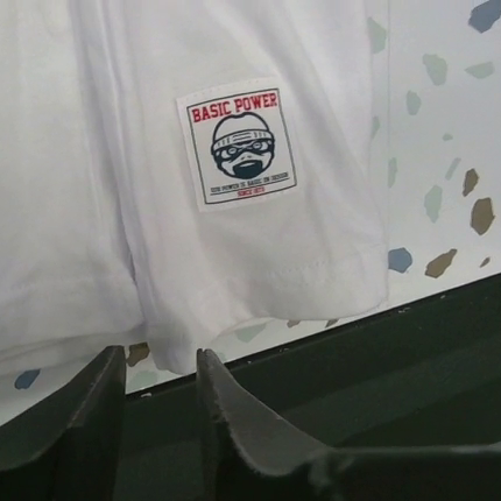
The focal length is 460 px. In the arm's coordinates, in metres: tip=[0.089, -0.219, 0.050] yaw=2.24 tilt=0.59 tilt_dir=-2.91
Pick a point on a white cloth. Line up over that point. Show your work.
White cloth: at (297, 251)
Where the gripper would land: (141, 325)
Error right in the image ≈ 0.069 m
Error up in the image ≈ 0.023 m
Image right, in the arm's axes = (cos(yaw), sin(yaw)) = (cos(2.24), sin(2.24)) = (-0.620, 0.784)
Image up, in the arm's axes = (-sin(yaw), cos(yaw)) = (-0.784, -0.620)
Move = error right × image right + error up × image up = 0.069 × (-0.620, 0.784) + 0.023 × (-0.784, -0.620) = (-0.061, 0.040) m
Target = tip + move = (0.089, -0.219) + (-0.061, 0.040) = (0.028, -0.179) m
Distance to move = √((-0.061)² + 0.040²) = 0.073 m
Already lined up (within 0.02 m)? 0.073 ≥ 0.02, so no
